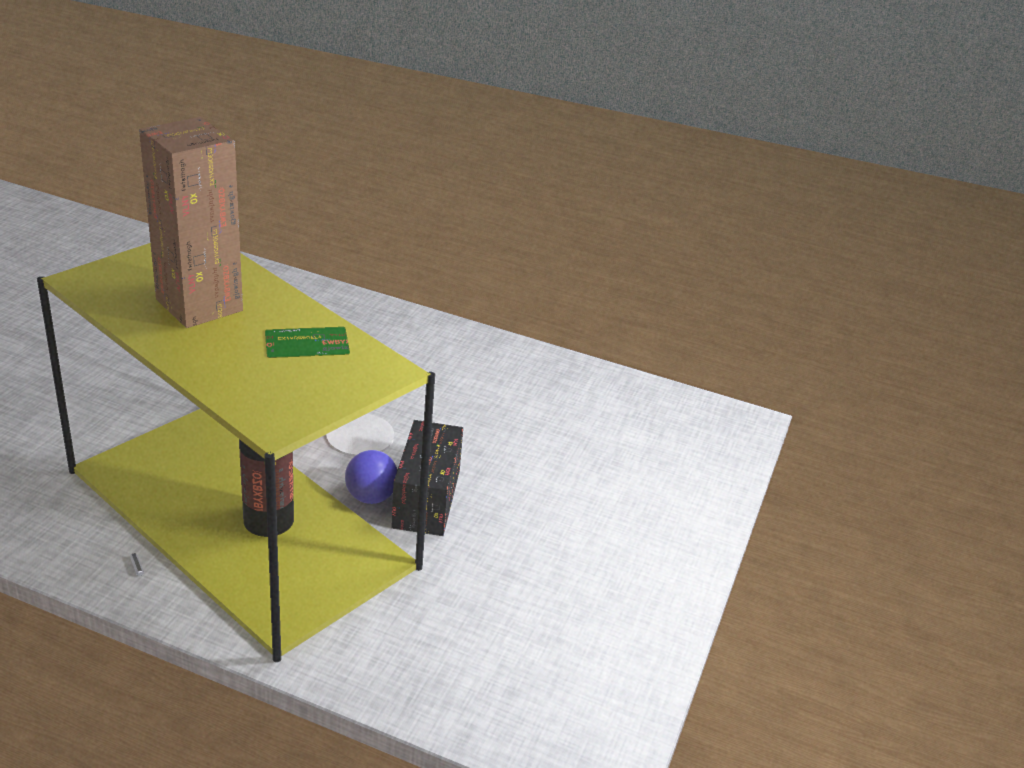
Prompt: Of the coaster near [362, 436] and the card near [306, 342], which sits deeper in the scene?
Response: coaster

Prompt: please estimate depth for the spot at pixel [37, 685]
In feet, please. Digits only.
Response: 6.8

Prompt: distance camera the box near [438, 479]
In feet, please. Digits only.
Response: 4.5

Prompt: which is nearer, the spot at pixel [536, 42] or the spot at pixel [243, 611]
Response: spot at pixel [243, 611]

Prompt: i need the depth for the spot at pixel [274, 662]
In feet, please. Digits only.
Response: 4.0

Prompt: distance camera the spot at pixel [173, 239]
In feet, please. Digits only.
Response: 3.8

Prompt: Could you check if the spot at pixel [414, 455] is closer to the camera than 7.3 ft? (Y/N)
Response: Y

Prompt: What depth would a depth sensor at the camera report for the spot at pixel [906, 589]? In feet, please. Digits only.
Response: 8.2

